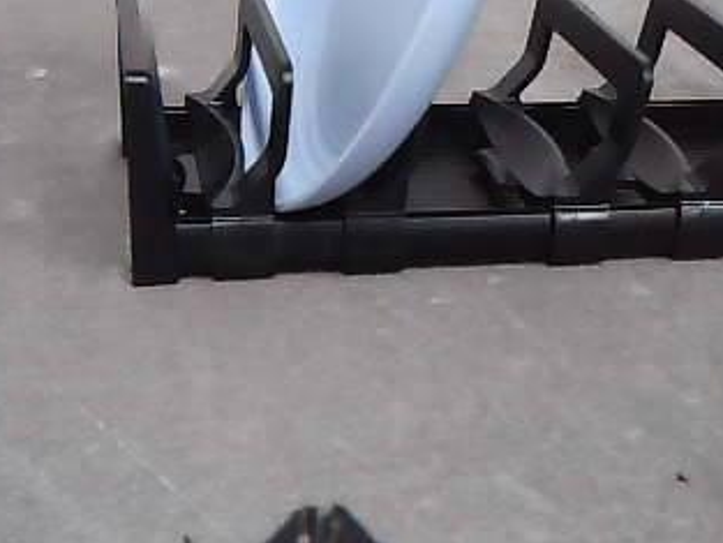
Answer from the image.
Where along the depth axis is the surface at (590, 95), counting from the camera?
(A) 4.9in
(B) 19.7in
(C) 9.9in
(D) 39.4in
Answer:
B
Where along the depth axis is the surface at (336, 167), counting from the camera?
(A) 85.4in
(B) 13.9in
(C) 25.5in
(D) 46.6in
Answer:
B
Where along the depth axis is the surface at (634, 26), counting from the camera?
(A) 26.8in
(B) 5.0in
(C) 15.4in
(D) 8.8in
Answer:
A
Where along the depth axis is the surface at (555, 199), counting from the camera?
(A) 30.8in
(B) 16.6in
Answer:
B
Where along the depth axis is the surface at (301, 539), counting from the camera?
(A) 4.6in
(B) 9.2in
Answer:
A
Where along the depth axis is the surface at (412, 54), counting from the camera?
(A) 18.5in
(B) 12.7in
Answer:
B
